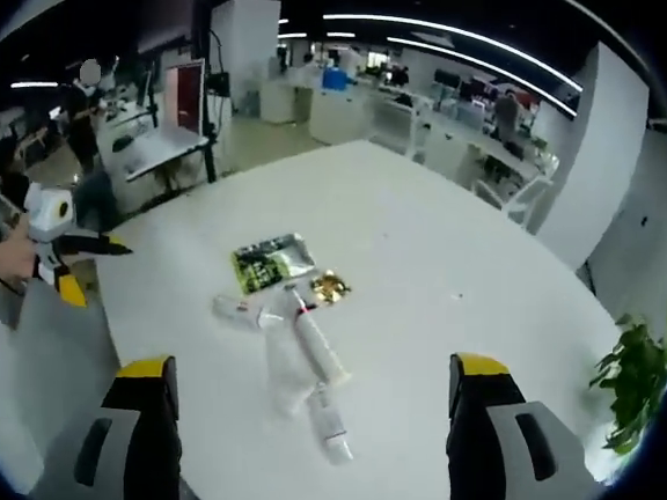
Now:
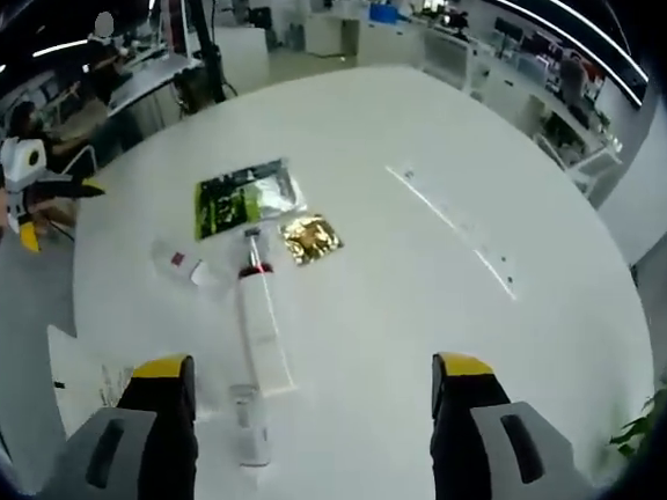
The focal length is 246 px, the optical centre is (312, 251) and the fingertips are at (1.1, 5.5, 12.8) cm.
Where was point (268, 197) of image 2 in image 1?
[293, 261]
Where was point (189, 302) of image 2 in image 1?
[255, 339]
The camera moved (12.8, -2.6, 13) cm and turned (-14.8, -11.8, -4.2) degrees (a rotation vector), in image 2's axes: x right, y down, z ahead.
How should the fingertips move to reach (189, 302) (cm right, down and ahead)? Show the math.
In image 1: (255, 339)
Lens distortion: too large to triangulate
Estimated depth: about 26.4 cm
Right of the camera: about -14.7 cm
Down from the camera: about 6.2 cm
Offset = (right, down, depth) - fingertips = (-14.7, 6.2, 26.4) - (1.1, 5.5, 12.8) = (-15.8, 0.7, 13.6) cm
Would closing now pinch that exact spot? no
